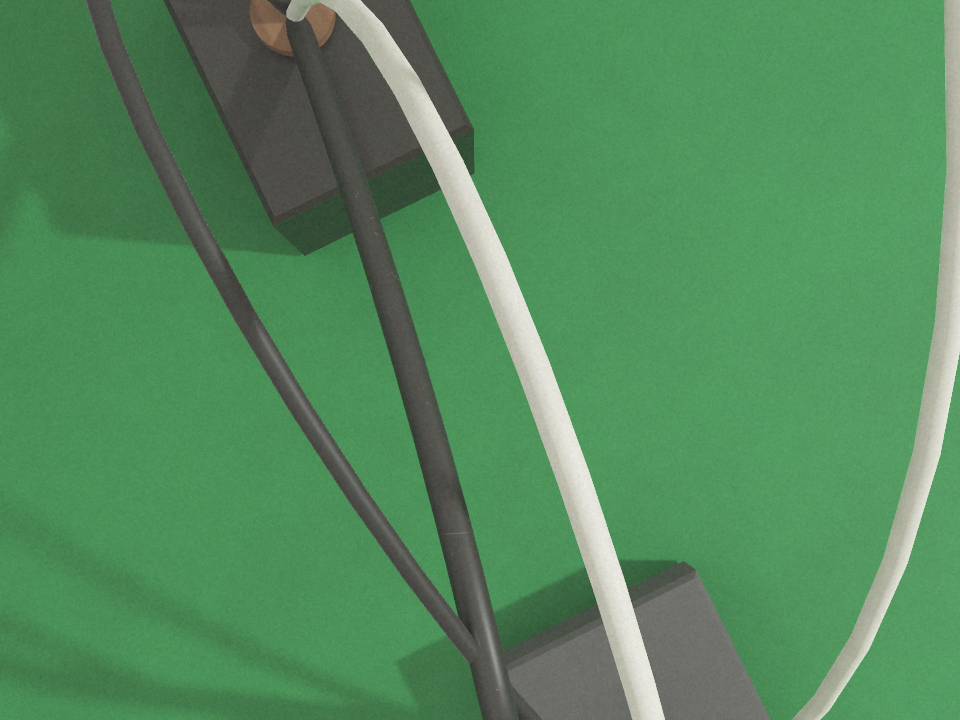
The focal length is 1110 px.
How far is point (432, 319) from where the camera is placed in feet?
1.413

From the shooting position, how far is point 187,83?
43.5 centimetres

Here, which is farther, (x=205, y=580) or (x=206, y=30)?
(x=205, y=580)

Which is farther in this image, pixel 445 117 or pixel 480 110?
pixel 480 110

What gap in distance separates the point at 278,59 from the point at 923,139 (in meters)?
0.250

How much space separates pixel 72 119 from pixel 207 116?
0.053m

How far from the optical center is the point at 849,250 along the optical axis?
43.2 centimetres

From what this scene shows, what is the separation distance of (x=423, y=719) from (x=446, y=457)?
18.0 centimetres

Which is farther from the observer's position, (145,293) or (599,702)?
(145,293)

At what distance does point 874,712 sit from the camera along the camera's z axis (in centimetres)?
42.3

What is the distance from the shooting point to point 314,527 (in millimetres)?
426

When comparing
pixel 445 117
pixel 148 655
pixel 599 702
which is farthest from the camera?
pixel 148 655

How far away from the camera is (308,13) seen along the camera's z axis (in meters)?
0.360

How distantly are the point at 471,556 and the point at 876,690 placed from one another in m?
0.228

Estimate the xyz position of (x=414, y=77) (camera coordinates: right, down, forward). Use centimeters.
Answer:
(-1.3, -5.5, 21.6)

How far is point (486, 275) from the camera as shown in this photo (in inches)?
7.65

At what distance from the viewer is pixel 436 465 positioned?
0.923 ft

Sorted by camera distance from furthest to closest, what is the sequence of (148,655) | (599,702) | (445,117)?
(148,655) → (599,702) → (445,117)

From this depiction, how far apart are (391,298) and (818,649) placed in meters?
0.234

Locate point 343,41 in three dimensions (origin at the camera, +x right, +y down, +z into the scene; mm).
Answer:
(-45, -104, 364)

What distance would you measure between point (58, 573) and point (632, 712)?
0.958ft

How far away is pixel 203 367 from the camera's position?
1.409 ft

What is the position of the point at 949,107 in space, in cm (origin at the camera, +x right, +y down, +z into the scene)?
(7.1, -3.8, 16.8)
